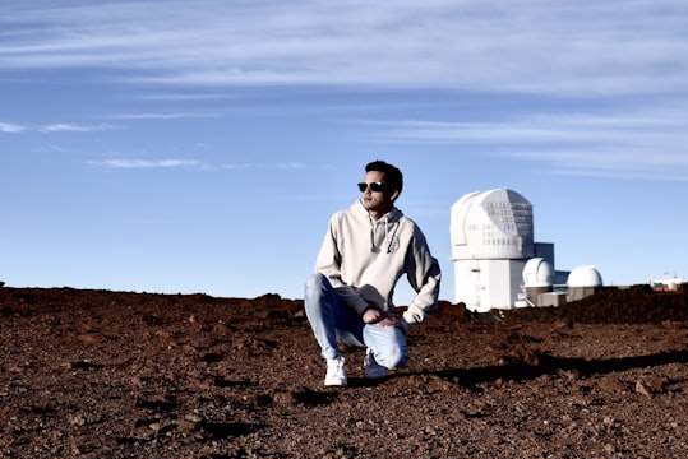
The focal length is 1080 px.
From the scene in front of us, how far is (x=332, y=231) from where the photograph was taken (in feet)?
31.2

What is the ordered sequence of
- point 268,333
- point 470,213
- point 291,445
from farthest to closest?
point 470,213 > point 268,333 > point 291,445

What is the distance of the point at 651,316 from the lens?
802 inches

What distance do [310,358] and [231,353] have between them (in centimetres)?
80

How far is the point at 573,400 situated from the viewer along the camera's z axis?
30.9 ft

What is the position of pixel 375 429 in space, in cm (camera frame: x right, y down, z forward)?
(24, 148, 813)

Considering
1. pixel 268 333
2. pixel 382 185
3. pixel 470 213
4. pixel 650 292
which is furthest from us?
pixel 470 213

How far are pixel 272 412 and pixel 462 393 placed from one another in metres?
1.82

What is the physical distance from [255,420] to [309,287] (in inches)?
56.0

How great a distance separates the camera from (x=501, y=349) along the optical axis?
12.1 m

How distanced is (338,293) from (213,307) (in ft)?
16.7

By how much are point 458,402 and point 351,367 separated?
1731 mm

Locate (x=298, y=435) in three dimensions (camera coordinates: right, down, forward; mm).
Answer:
(-334, 1491, 7898)

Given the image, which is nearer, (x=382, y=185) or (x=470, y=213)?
(x=382, y=185)

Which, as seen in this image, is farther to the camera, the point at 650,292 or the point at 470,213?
the point at 470,213

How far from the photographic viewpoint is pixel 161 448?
7444 mm

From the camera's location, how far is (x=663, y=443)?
8.18 meters

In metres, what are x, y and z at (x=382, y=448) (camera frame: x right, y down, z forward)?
(0.27, 1.53, 7.63)

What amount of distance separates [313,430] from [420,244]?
217cm

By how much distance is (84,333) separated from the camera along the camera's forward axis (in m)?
11.6

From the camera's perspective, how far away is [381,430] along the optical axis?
8.09 m

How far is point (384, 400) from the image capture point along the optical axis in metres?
8.98
